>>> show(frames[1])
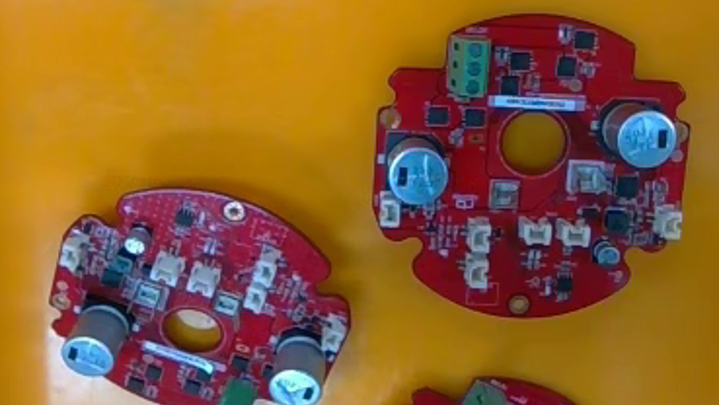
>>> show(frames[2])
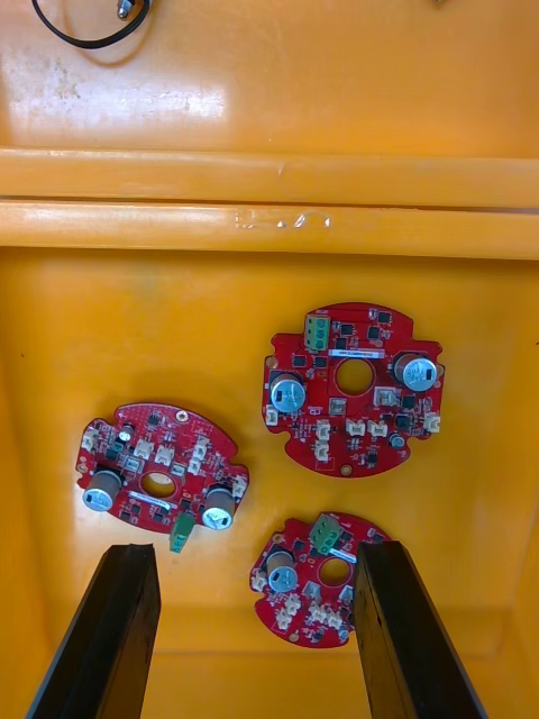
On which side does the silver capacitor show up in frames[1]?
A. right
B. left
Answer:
B
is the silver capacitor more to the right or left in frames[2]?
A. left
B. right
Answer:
A
